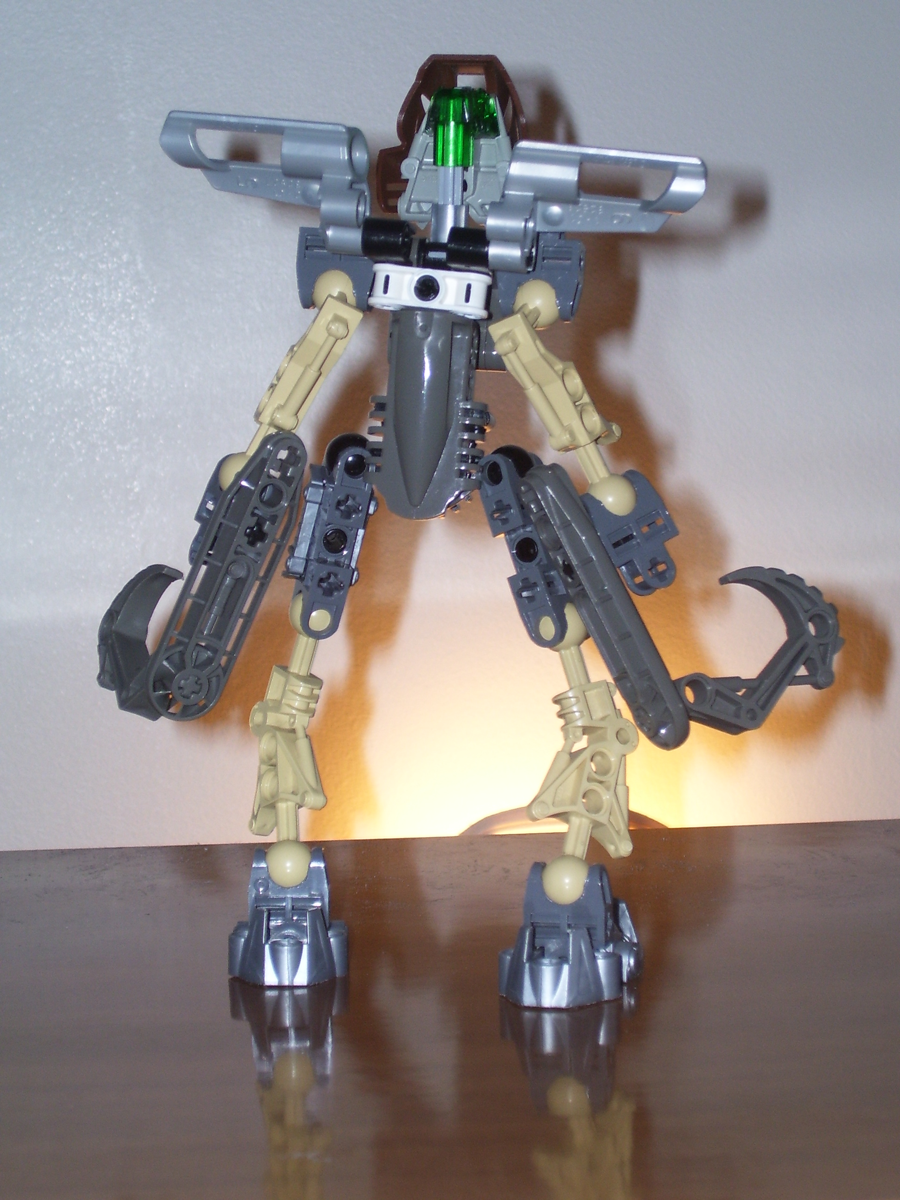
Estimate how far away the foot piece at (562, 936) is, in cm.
56.9
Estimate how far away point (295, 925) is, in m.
0.585
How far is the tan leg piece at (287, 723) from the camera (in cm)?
58.5
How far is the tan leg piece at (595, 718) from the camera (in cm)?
55.8
